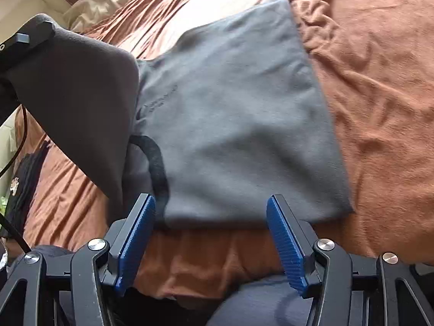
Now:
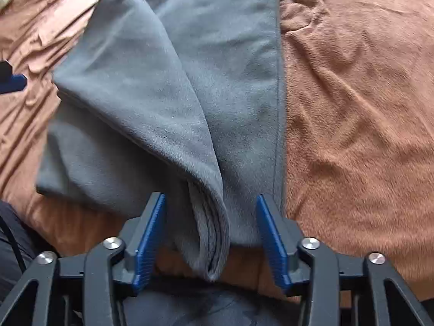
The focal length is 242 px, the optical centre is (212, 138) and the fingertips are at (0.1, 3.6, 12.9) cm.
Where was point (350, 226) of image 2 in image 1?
[404, 184]
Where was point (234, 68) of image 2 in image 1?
[278, 88]
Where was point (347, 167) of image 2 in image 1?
[387, 139]
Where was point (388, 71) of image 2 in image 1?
[398, 57]
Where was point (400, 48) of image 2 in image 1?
[401, 36]
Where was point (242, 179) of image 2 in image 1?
[309, 166]
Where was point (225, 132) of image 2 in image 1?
[286, 134]
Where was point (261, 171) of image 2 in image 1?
[323, 156]
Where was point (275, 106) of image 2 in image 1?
[320, 106]
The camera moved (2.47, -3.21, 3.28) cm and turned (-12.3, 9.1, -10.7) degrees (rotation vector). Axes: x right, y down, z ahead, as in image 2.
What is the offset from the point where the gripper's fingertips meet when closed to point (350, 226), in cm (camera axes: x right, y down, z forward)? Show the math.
Same point in image 1: (404, 184)
Lens distortion: too large to triangulate
Depth by eye: about 13.6 cm
Right of the camera: about 9.3 cm
Down from the camera: about 5.9 cm
Offset = (right, down, depth) - fingertips = (9.3, 5.9, 13.6) - (0.1, 3.6, 12.9) = (9.2, 2.3, 0.7) cm
Would closing now pinch that exact spot? no
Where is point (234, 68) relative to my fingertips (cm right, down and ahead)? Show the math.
Same point in image 1: (278, 88)
Lens distortion: small
Without the rotation = (278, 88) rotated by (12.3, -9.1, 10.7) degrees = (254, 44)
Shift in y = 44 - 68 = -24 px
Pixels from centre = 44 - 138 = -94 px
Depth = (focal length * move down - pixels from centre * move ahead) / shift = (242 * (-3.21) - (-94) * 3.28) / (-24) = (-776.82 - (-308.32)) / (-24) = -468.5 / (-24) = 19.5 cm
Right of the camera: about 1.8 cm
Down from the camera: about -5.8 cm
Offset = (right, down, depth) - fingertips = (1.8, -5.8, 19.5) - (0.1, 3.6, 12.9) = (1.7, -9.4, 6.6) cm
Would closing now pinch that exact spot? no
